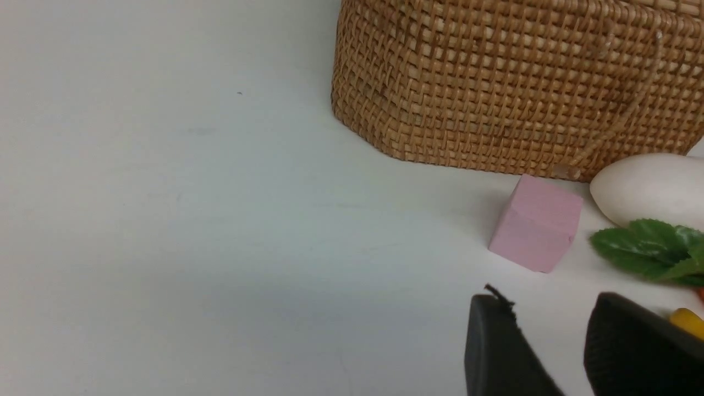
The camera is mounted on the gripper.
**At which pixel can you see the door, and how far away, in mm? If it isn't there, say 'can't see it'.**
can't see it

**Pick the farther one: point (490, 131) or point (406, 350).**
I think point (490, 131).

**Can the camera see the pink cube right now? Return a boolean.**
True

